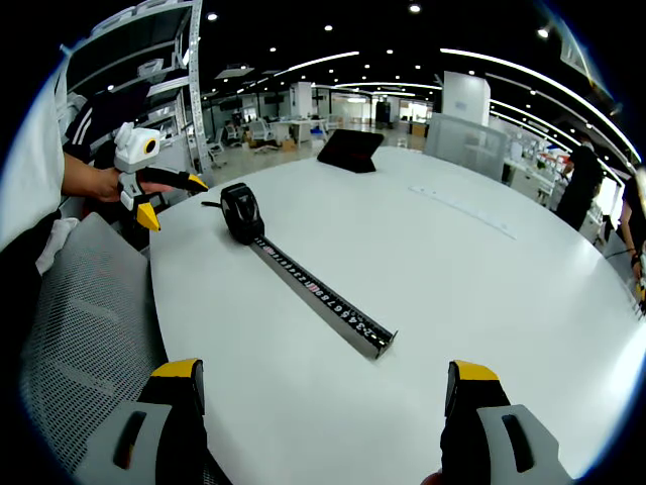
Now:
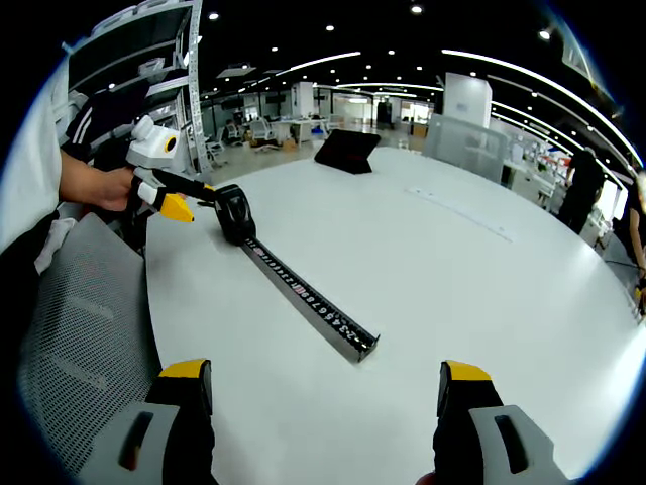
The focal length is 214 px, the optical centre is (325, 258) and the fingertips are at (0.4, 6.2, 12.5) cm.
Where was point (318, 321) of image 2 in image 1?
[334, 319]
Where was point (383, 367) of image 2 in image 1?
[397, 364]
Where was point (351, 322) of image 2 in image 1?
[368, 320]
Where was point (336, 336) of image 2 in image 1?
[353, 334]
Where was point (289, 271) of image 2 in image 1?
[301, 269]
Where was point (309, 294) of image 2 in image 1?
[323, 292]
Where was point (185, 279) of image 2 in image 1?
[191, 278]
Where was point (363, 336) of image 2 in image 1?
[380, 333]
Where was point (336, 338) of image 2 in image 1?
[353, 336]
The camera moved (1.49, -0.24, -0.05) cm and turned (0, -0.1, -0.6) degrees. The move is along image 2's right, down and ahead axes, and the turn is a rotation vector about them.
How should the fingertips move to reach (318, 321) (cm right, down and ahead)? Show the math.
Same point in image 1: (334, 319)
Lens distortion: small
Corrected for the turn = (334, 319) rotated by (0, 0.1, 0.6) degrees = (334, 319)
Parallax in x = 334 - 318 = 16 px
Pixels from centre = 334 - 325 = 9 px
Depth = (focal length · move right - pixels from centre · move ahead) / parallax = (214 · 1.49 - 9 · (-0.05)) / 16 = (318.86 - (-0.45)) / 16 = 319.31 / 16 = 20.0 cm
Right of the camera ≈ -0.7 cm
Down from the camera ≈ 6.1 cm
Offset = (right, down, depth) - fingertips = (-0.7, 6.1, 20.0) - (0.4, 6.2, 12.5) = (-1.1, -0.1, 7.5) cm
If I closed now, would that point be between the fingertips? no
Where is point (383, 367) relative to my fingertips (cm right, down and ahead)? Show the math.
Same point in image 1: (397, 364)
Lens distortion: too large to triangulate
Depth ≈ 17.2 cm
Right of the camera ≈ 5.2 cm
Down from the camera ≈ 9.9 cm
Offset = (right, down, depth) - fingertips = (5.2, 9.9, 17.2) - (0.4, 6.2, 12.5) = (4.8, 3.7, 4.7) cm
If I closed now, would that point be between the fingertips? no
